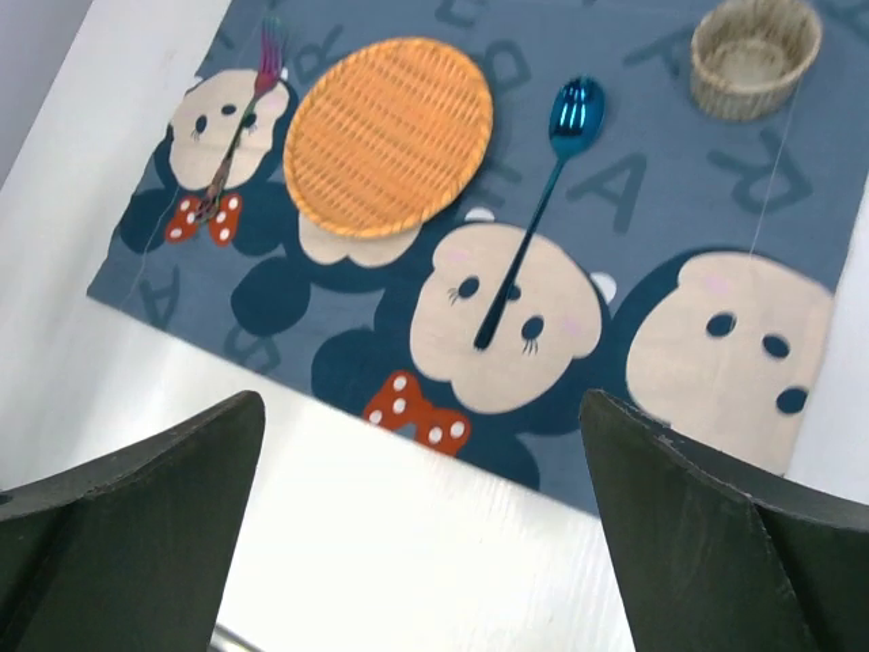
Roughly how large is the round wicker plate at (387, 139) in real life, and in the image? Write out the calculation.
Actual size ≈ 17.8 cm
Opposite edges: (321, 225), (456, 49)
Size in the image = √((456 − 321)² + (225 − 49)²) = 222 px
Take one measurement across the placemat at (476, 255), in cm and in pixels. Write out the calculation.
Actual size ≈ 59.6 cm
Opposite edges: (107, 255), (845, 255)
Size in the image = 845 − 107 = 738 px
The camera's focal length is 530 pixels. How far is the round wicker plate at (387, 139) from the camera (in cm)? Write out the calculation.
Distance = focal length × actual size ÷ size in the image = 530 × 17.8 ÷ 222 = 42.5 cm
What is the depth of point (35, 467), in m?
0.477
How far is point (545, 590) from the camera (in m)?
0.325
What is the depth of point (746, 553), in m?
0.074
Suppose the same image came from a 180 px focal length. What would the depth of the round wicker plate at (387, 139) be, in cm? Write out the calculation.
Distance = focal length × actual size ÷ size in the image = 180 × 17.8 ÷ 222 = 14.4 cm
